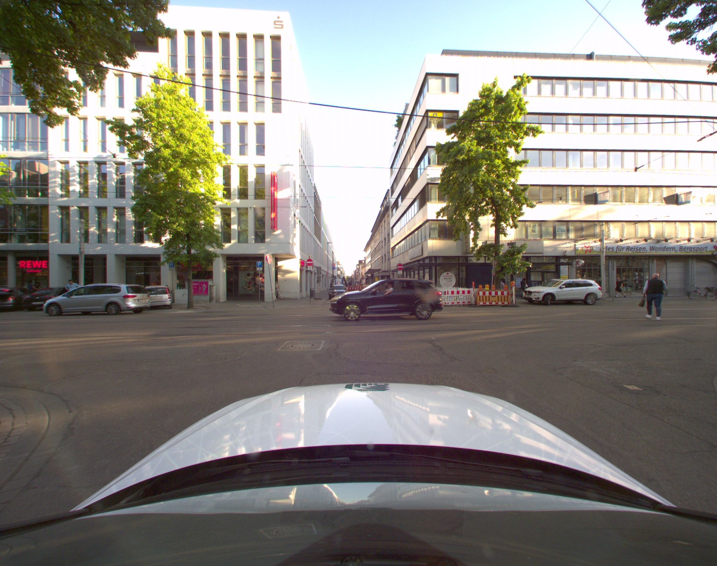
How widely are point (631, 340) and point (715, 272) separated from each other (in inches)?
1222

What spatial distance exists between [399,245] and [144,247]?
87.8 ft

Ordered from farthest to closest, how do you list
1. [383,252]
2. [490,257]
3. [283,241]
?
[383,252], [283,241], [490,257]

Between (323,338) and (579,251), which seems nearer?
(323,338)

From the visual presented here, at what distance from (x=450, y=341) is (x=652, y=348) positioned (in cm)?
435

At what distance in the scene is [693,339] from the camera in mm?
6940

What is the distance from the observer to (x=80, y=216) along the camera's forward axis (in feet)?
68.6

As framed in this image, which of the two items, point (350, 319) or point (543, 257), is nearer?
point (350, 319)

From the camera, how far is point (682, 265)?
2439 centimetres

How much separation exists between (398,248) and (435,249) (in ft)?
46.1

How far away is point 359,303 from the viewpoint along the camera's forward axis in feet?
35.7

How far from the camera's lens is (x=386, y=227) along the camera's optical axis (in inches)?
1867

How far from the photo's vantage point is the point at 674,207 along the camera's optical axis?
928 inches

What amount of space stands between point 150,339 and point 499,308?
1594cm

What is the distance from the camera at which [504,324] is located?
9.38 meters

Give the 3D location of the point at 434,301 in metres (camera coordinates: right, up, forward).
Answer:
(3.02, -0.86, 11.32)

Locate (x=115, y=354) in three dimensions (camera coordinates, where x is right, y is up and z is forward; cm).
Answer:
(-545, -159, 589)

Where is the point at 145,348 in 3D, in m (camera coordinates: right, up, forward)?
(-5.21, -1.57, 6.40)

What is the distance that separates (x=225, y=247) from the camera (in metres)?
21.1

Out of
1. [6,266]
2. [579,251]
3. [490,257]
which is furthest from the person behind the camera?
[6,266]

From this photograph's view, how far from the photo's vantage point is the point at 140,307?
1454 cm

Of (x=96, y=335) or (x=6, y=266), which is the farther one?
(x=6, y=266)

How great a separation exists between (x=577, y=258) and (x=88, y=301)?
34.3m
